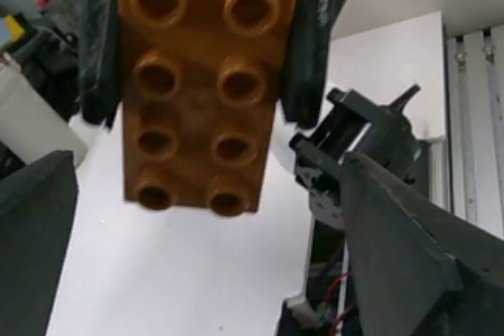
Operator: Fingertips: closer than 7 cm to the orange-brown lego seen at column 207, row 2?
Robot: yes
